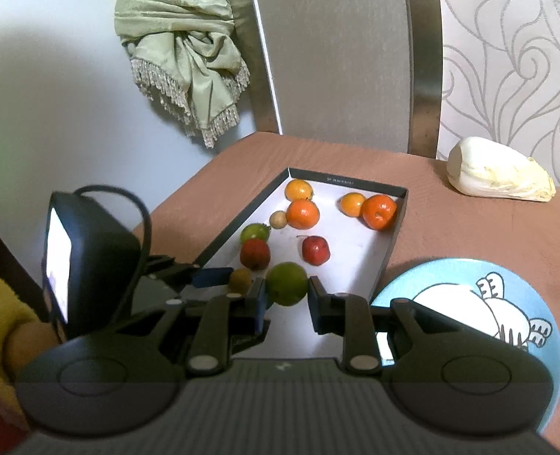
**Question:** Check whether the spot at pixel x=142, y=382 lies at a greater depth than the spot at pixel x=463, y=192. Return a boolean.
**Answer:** False

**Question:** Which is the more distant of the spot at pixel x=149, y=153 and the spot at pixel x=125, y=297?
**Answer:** The spot at pixel x=149, y=153.

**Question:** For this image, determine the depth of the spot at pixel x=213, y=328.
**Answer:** 0.073 meters.

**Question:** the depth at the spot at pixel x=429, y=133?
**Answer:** 0.423 meters.

